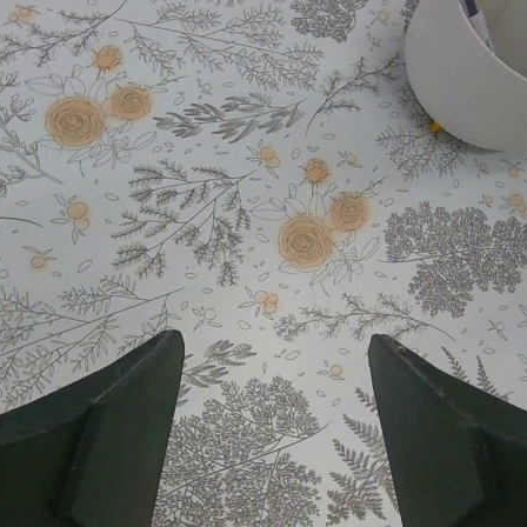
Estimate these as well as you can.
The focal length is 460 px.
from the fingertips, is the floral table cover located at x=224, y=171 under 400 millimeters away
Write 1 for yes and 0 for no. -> 1
